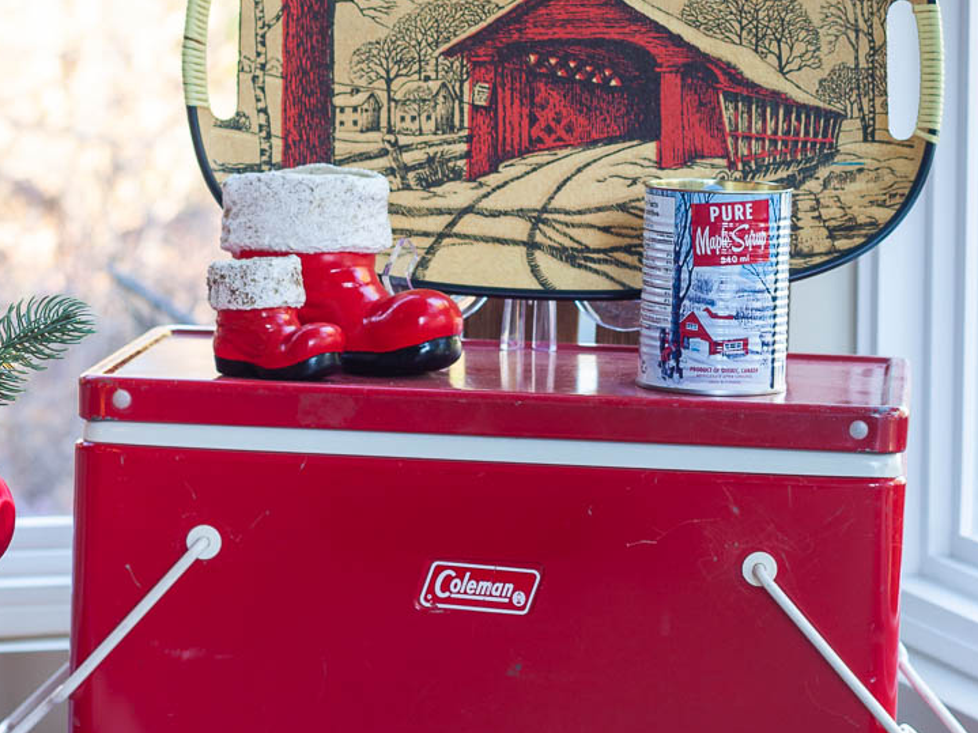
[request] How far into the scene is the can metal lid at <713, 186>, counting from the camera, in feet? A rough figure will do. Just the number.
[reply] 4
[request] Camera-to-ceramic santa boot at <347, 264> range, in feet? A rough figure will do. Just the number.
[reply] 4
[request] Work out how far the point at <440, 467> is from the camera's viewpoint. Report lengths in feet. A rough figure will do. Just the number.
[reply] 4
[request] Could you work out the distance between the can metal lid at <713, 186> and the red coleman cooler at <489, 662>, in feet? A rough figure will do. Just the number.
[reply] 1
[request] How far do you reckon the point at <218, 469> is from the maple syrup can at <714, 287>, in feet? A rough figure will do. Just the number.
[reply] 1
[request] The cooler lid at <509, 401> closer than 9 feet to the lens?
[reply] Yes.
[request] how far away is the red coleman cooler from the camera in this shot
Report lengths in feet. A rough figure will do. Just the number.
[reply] 4
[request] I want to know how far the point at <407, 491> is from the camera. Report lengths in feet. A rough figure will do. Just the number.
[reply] 4
